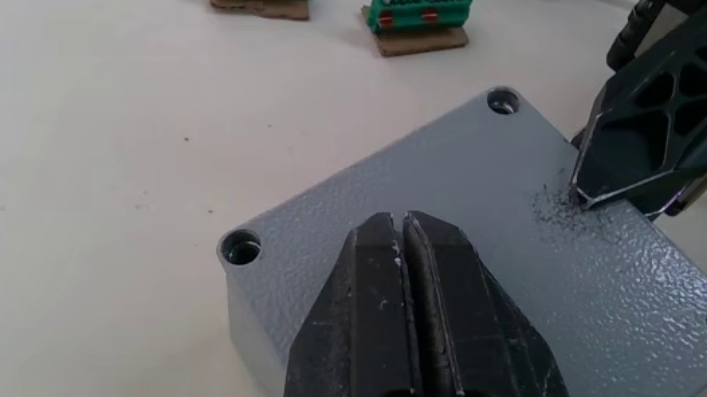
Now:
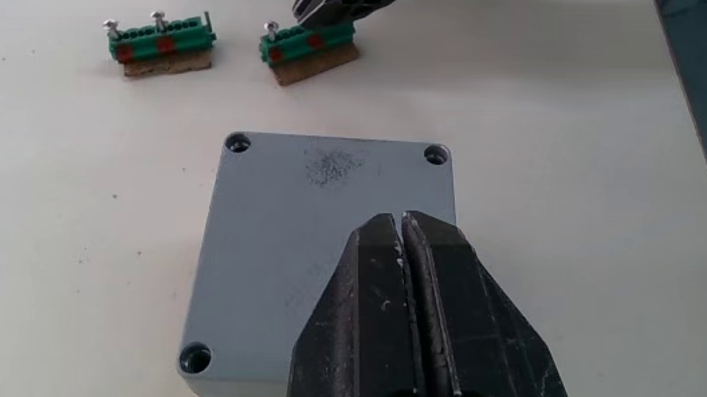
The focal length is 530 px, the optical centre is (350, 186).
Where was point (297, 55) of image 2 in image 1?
[407, 26]
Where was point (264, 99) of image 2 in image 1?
[363, 67]
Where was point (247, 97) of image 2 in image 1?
[345, 60]
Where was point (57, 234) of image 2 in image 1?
[115, 163]
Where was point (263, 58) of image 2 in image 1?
[370, 21]
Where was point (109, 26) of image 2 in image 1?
out of view
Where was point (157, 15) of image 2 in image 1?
out of view
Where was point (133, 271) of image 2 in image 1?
[200, 225]
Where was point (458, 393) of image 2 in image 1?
on the gripper
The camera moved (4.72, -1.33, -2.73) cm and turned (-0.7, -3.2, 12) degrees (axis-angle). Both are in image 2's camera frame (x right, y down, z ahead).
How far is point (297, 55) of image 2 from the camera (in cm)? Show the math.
Match in image 1: (407, 26)
Lens distortion: small
With the camera's turn undone = (407, 26) rotated by (0.7, 3.2, -12) degrees = (402, 6)
Parallax in x = 402 − 297 = 105 px
Pixels from centre = 402 − 350 = 52 px
Depth = (focal length × move right − pixels from centre × move ahead) ÷ parallax = (530 × 4.72 − 52 × (-2.73)) ÷ 105 = (2501.6 − (-141.96)) ÷ 105 = 2643.56 ÷ 105 = 25.2 cm
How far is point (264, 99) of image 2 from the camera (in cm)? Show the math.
Match in image 1: (363, 67)
Lens distortion: small
With the camera's turn undone = (363, 67) rotated by (0.7, 3.2, -12) degrees = (367, 57)
Parallax in x = 367 − 264 = 103 px
Pixels from centre = 367 − 350 = 17 px
Depth = (focal length × move right − pixels from centre × move ahead) ÷ parallax = (530 × 4.72 − 17 × (-2.73)) ÷ 103 = (2501.6 − (-46.41)) ÷ 103 = 2548.01 ÷ 103 = 24.7 cm
